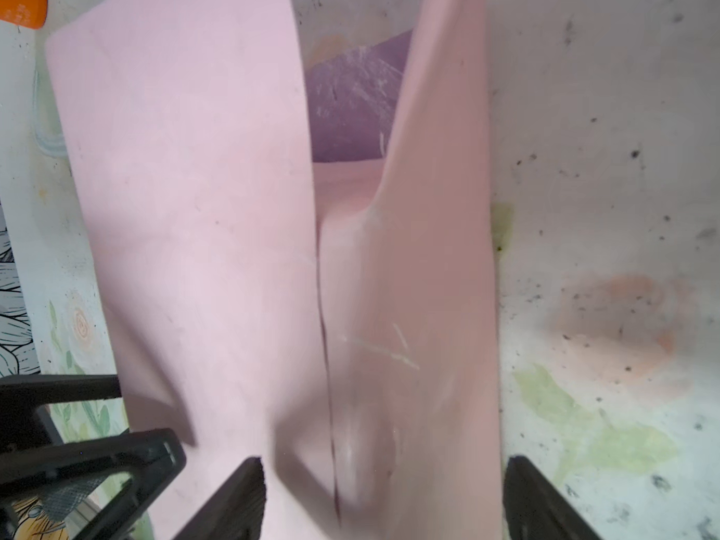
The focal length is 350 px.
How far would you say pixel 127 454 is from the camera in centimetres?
11.5

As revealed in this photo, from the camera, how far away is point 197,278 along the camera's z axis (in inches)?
4.00

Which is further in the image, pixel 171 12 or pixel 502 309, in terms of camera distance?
pixel 502 309

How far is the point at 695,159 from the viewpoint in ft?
0.310

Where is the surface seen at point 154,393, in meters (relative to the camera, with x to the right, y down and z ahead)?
(-0.077, 0.044, 0.138)

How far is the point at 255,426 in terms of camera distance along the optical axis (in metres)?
0.105

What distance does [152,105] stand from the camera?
0.096 meters

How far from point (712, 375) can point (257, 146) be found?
0.143 metres

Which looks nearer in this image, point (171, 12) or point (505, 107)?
point (171, 12)

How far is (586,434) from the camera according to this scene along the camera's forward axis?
12.1 centimetres

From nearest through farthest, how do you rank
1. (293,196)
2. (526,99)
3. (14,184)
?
(293,196) < (526,99) < (14,184)

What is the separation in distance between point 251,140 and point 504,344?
0.368 feet

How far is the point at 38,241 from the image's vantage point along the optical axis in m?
0.420

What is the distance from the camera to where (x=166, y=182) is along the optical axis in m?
0.099

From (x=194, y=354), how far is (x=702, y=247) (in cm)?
15.8

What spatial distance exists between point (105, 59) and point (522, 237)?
13.8 cm

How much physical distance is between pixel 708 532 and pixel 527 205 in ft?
0.385

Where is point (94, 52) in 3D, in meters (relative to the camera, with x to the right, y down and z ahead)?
(-0.074, -0.057, 0.106)

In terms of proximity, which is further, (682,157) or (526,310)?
(526,310)

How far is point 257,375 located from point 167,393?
0.055 meters

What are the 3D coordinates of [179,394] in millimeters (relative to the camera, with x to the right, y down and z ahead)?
(-62, 41, 127)

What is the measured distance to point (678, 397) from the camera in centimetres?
10.4

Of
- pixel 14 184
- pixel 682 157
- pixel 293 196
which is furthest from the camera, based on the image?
pixel 14 184
